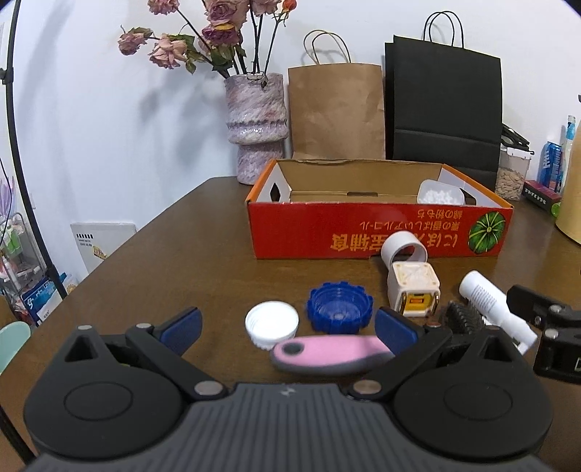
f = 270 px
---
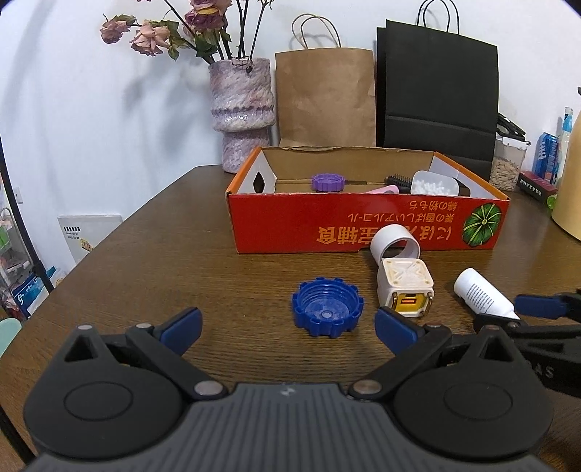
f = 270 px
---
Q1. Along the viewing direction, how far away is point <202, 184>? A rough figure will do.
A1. 20 in

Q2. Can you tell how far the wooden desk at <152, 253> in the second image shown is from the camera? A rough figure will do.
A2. 12 in

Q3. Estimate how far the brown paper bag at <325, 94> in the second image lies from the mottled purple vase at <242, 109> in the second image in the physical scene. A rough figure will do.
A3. 7 in

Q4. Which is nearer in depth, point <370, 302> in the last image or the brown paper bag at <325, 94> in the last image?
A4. Point <370, 302> in the last image

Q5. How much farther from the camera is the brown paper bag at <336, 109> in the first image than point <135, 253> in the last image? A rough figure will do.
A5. 8 in

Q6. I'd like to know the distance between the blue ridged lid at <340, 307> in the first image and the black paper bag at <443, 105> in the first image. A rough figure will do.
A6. 19 in

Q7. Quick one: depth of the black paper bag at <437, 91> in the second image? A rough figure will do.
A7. 16 in

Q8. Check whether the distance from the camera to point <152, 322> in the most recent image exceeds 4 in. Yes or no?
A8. Yes

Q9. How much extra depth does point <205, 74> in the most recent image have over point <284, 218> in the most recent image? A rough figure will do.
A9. 11 in

